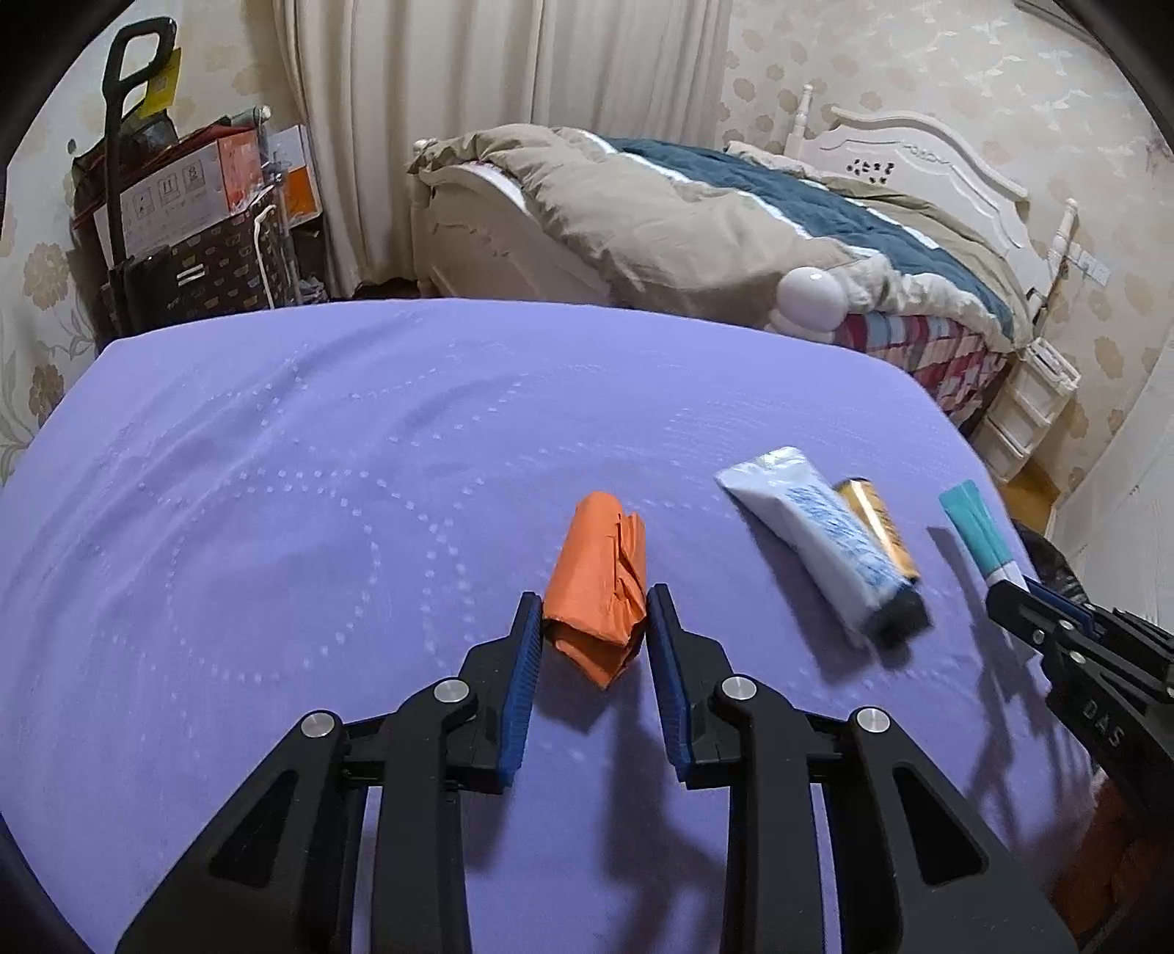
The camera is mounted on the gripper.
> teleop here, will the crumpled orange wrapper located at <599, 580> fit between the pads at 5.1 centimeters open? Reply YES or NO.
YES
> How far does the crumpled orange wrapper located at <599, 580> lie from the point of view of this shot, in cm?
Close to 11.5 centimeters.
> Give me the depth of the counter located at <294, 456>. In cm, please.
I'd say 17.4 centimeters.
